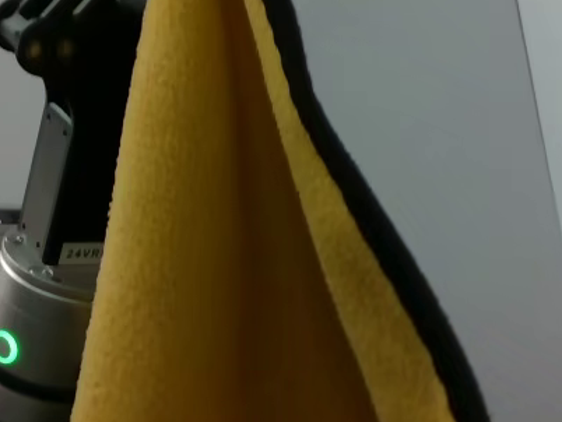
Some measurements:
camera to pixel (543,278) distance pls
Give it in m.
0.730

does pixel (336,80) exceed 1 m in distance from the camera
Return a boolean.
false

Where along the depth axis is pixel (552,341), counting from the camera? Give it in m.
0.718

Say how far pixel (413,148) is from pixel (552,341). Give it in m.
0.205

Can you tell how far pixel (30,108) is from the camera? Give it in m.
0.722

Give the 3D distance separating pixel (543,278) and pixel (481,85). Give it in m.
0.182

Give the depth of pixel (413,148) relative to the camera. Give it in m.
0.743

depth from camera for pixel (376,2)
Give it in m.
0.770

